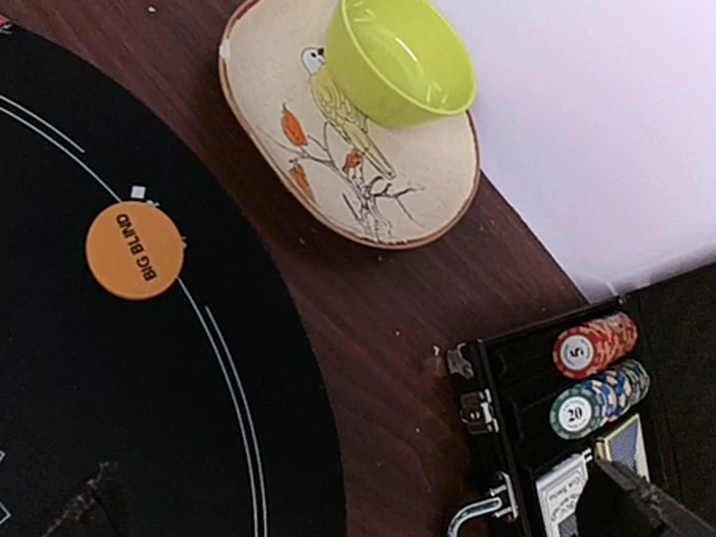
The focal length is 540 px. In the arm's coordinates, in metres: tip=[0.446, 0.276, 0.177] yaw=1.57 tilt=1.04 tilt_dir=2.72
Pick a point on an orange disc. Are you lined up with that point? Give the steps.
Orange disc: pixel (133, 241)
Spot straight below the gripper: (160, 483)
Gap right in the image ~ -0.027 m
Gap up in the image ~ 0.110 m
Image right, in the arm's axes = (cos(yaw), sin(yaw)) = (cos(1.57), sin(1.57)) = (0.001, 1.000)
Image up, in the arm's axes = (-sin(yaw), cos(yaw)) = (-1.000, 0.001)
Move = gap right * image right + gap up * image up = -0.027 * (0.001, 1.000) + 0.110 * (-1.000, 0.001) = (-0.110, -0.027) m
New position = tip + move = (0.446, 0.276) + (-0.110, -0.027) = (0.336, 0.249) m
Length of the move = sqrt((-0.110)**2 + (-0.027)**2) = 0.113 m
Lined up (within 0.02 m)? 0.113 >= 0.02, so no
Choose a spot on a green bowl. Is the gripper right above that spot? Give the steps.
Green bowl: pixel (398, 59)
Spot straight below the gripper: (160, 483)
Gap right in the image ~ 0.125 m
Gap up in the image ~ 0.285 m
Image right, in the arm's axes = (cos(yaw), sin(yaw)) = (cos(1.57), sin(1.57)) = (0.001, 1.000)
Image up, in the arm's axes = (-sin(yaw), cos(yaw)) = (-1.000, 0.001)
Move = gap right * image right + gap up * image up = 0.125 * (0.001, 1.000) + 0.285 * (-1.000, 0.001) = (-0.285, 0.125) m
New position = tip + move = (0.446, 0.276) + (-0.285, 0.125) = (0.161, 0.401) m
Length of the move = sqrt((-0.285)**2 + 0.125**2) = 0.311 m
Lined up (within 0.02 m)? 0.311 >= 0.02, so no
